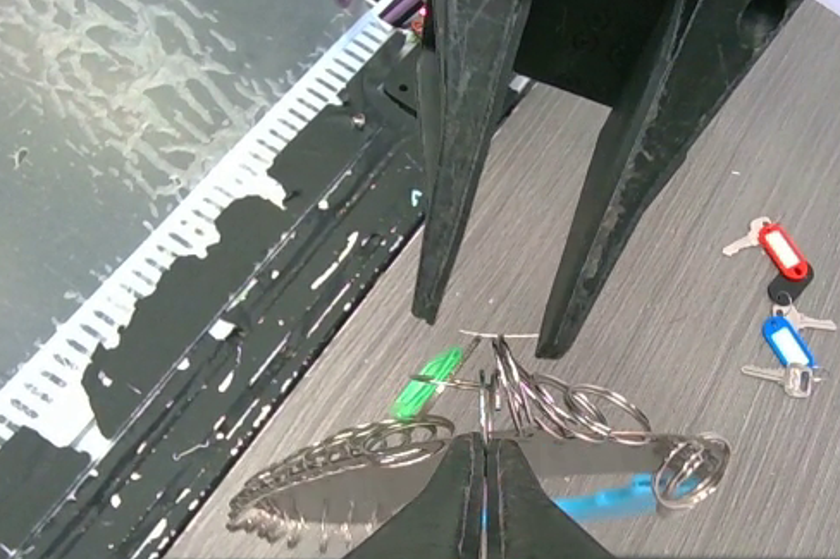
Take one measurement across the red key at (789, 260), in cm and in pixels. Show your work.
Physical span ≈ 4.9 cm
Edge pixels: (764, 226), (803, 279)
Span in the image = √((803 − 764)² + (279 − 226)²) = 66 px
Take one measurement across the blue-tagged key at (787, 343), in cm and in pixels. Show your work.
Physical span ≈ 4.2 cm
Edge pixels: (770, 317), (802, 366)
Span in the image = √((802 − 770)² + (366 − 317)²) = 59 px
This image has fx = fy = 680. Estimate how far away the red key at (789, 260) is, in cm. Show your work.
Distance = focal length × physical span / span in the image = 680 × 4.9 / 66 = 50.5 cm
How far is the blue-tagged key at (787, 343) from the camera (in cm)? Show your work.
Distance = focal length × physical span / span in the image = 680 × 4.2 / 59 = 48.4 cm
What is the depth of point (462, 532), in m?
0.09
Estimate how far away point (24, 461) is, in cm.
37.0
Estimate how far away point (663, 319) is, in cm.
47.7
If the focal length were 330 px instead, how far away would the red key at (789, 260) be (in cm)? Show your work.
Distance = focal length × physical span / span in the image = 330 × 4.9 / 66 = 24.5 cm
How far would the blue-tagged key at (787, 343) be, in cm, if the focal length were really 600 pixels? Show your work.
Distance = focal length × physical span / span in the image = 600 × 4.2 / 59 = 42.7 cm
